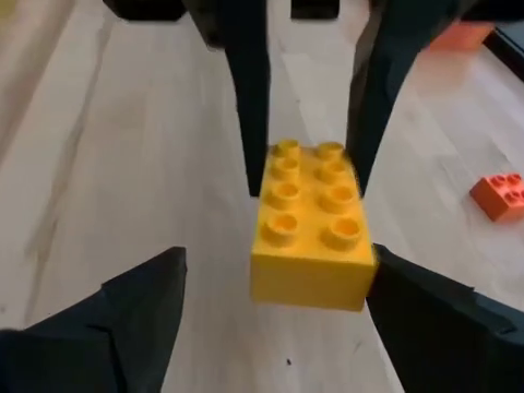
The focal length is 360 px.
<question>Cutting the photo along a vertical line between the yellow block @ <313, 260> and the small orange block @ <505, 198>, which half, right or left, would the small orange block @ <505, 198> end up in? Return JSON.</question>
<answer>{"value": "right"}</answer>
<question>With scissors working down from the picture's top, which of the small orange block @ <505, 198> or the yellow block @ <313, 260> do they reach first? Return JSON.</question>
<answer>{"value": "the small orange block"}</answer>
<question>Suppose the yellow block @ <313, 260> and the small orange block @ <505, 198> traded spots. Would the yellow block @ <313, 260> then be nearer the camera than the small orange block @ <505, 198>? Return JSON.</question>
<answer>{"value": "no"}</answer>
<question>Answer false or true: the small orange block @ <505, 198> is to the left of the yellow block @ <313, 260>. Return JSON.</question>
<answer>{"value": "false"}</answer>
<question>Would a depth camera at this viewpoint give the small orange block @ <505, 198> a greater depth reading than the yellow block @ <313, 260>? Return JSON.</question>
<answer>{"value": "yes"}</answer>
